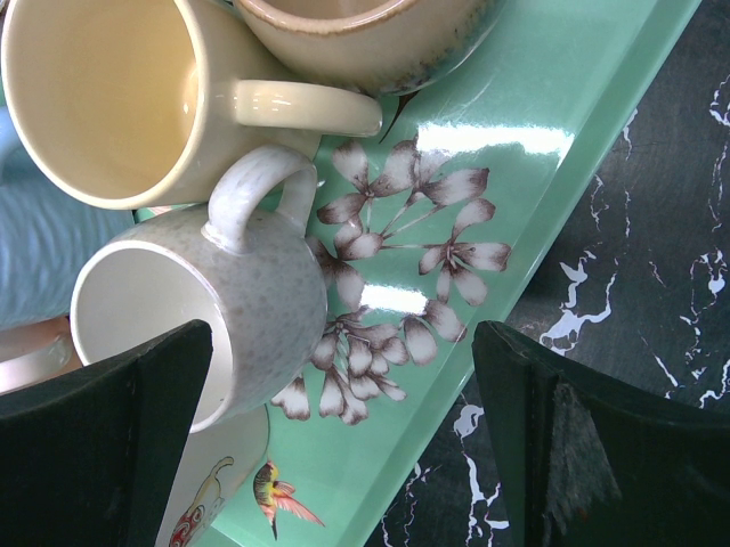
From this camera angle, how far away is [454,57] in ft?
0.495

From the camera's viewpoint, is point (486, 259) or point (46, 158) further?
point (486, 259)

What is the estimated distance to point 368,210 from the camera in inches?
8.79

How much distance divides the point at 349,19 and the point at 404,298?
13.6cm

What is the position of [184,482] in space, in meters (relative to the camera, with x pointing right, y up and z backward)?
(-0.080, -0.090, -0.196)

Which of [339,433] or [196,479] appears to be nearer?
[196,479]

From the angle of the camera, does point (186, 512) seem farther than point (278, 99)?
Yes

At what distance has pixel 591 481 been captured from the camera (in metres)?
0.077

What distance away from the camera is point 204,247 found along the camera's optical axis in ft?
0.527

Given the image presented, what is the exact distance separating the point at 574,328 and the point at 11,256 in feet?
0.849

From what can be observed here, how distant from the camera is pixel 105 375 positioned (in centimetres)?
9.1

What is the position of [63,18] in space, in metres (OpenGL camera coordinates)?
(-0.105, 0.090, -0.155)

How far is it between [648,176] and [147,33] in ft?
0.717

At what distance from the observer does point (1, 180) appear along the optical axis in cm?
19.6

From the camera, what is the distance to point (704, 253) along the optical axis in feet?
0.627

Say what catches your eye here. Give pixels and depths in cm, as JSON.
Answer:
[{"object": "speckled grey mug", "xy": [229, 309], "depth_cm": 15.3}]

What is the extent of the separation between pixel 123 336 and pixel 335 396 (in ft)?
0.373

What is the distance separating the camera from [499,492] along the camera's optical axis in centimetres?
24.4
